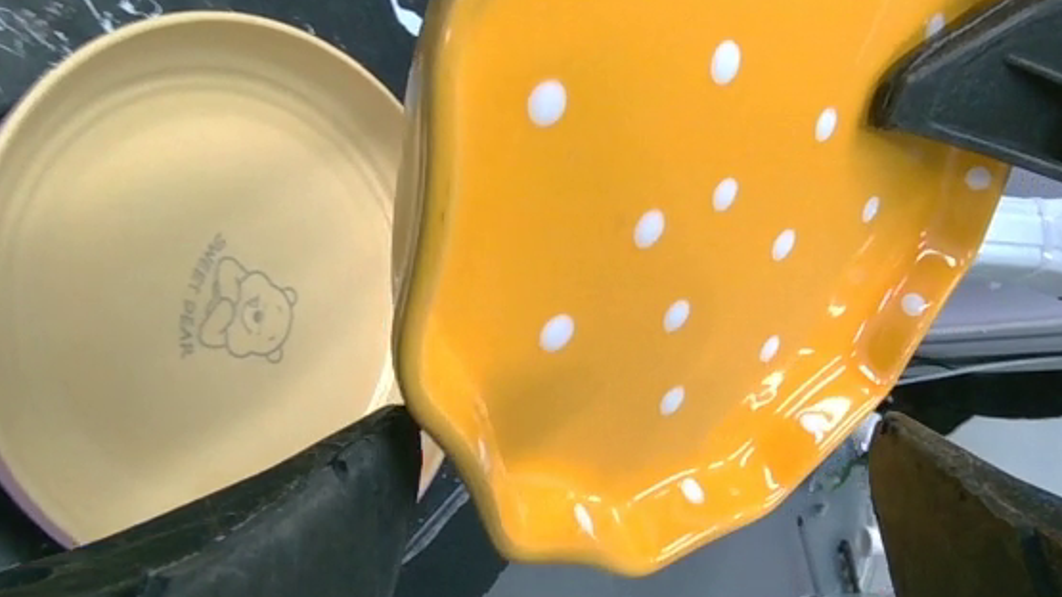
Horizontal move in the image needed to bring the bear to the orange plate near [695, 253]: right.
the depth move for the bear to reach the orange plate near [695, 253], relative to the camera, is closer
